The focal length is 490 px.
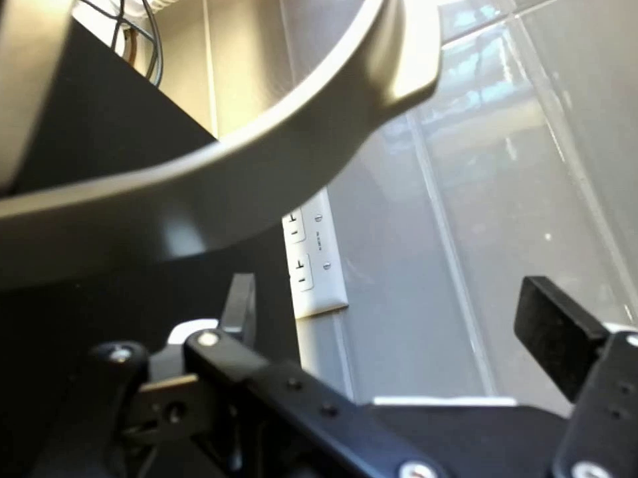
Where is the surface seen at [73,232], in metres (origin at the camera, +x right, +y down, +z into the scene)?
(-0.047, -0.001, 0.092)

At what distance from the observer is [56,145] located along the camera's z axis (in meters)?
0.161

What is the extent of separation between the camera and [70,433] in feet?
0.272

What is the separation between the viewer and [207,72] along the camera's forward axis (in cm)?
57.8

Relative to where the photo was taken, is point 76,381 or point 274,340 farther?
point 274,340

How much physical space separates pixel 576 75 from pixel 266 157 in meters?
0.392

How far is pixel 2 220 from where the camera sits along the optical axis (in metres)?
0.085

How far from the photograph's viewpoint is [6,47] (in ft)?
0.228

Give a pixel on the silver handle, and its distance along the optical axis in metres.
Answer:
[262, 173], 0.092 metres

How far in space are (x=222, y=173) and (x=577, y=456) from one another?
0.072m

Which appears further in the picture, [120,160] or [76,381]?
[120,160]

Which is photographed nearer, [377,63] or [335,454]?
[335,454]

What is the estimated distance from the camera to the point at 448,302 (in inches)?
15.14

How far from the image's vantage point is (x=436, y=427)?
0.091 m

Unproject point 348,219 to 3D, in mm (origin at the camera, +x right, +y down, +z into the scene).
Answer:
(26, -18, 440)

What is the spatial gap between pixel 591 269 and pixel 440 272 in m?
0.103

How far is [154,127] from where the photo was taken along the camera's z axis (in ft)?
0.713

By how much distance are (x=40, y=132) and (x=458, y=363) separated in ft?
1.033
